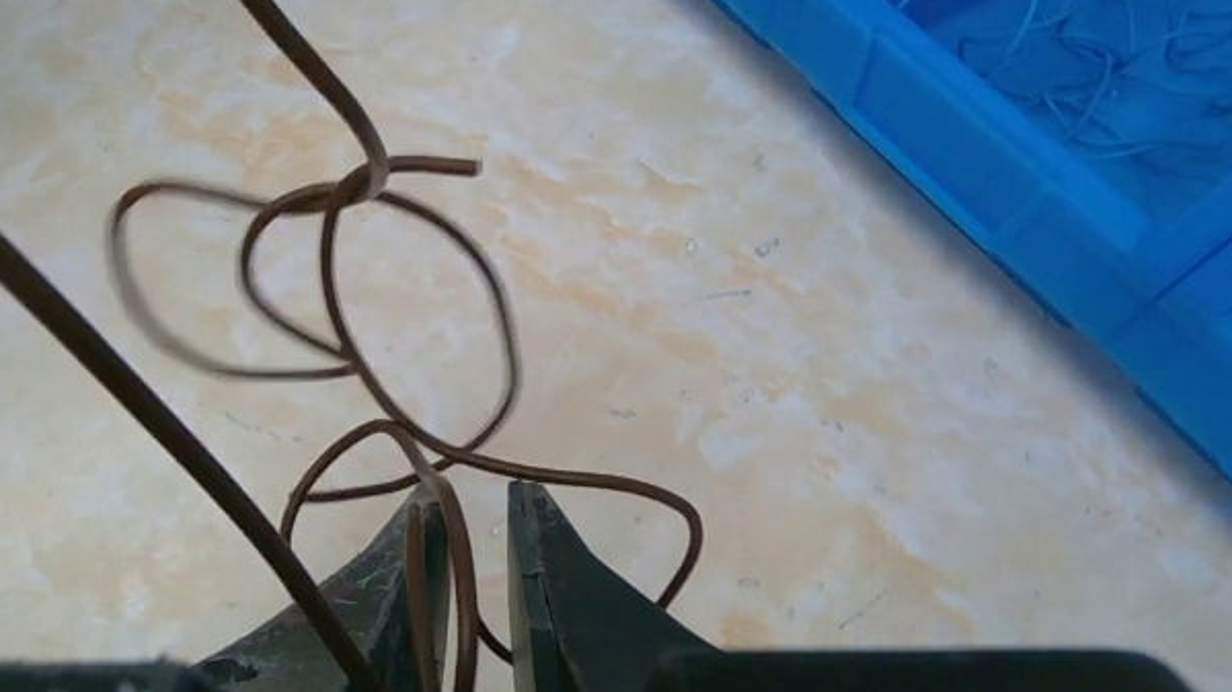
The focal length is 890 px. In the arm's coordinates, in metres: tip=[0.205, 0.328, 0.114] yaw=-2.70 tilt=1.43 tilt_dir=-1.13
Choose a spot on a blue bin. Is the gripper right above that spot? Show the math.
Blue bin: pixel (1089, 42)
Spot straight below the gripper: (492, 658)
Gap right in the picture ≈ 0.234 m
Gap up in the picture ≈ 0.232 m
Picture right, in the arm's axes = (cos(yaw), sin(yaw)) = (cos(-2.70), sin(-2.70)) = (-0.904, -0.427)
Picture up, in the arm's axes = (-sin(yaw), cos(yaw)) = (0.427, -0.904)
Move = gap right × picture right + gap up × picture up = 0.234 × (-0.904, -0.427) + 0.232 × (0.427, -0.904) = (-0.112, -0.310) m
New position = tip + move = (0.205, 0.328) + (-0.112, -0.310) = (0.093, 0.018) m
Length of the move = √((-0.112)² + (-0.310)²) = 0.330 m
Lined up (within 0.02 m)? 0.330 ≥ 0.02, so no
